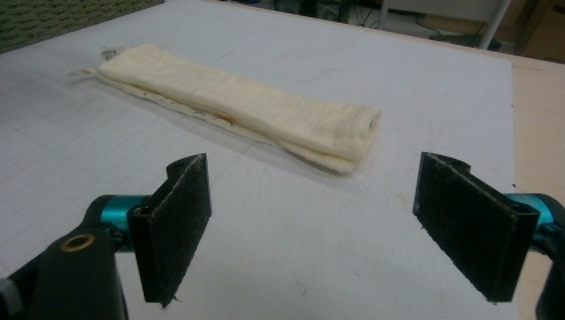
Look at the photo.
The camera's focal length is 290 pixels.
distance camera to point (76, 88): 315 mm
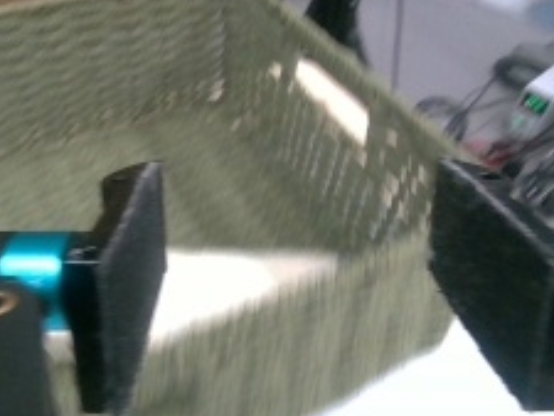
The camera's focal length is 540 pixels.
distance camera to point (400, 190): 285 mm
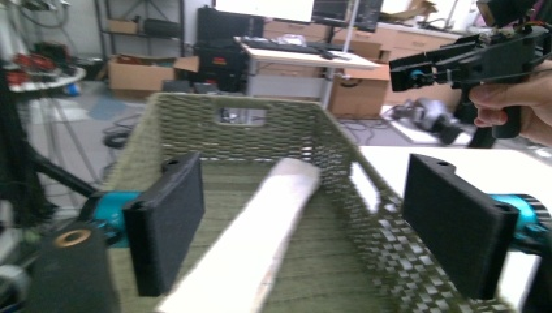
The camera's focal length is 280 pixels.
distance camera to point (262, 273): 287 mm
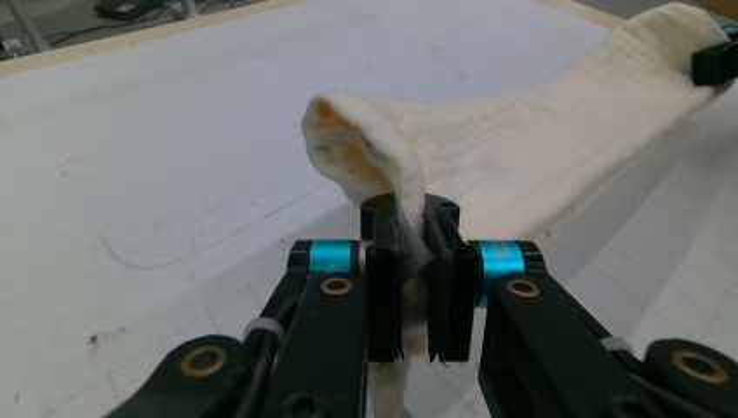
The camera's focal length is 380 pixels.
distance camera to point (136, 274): 171 mm
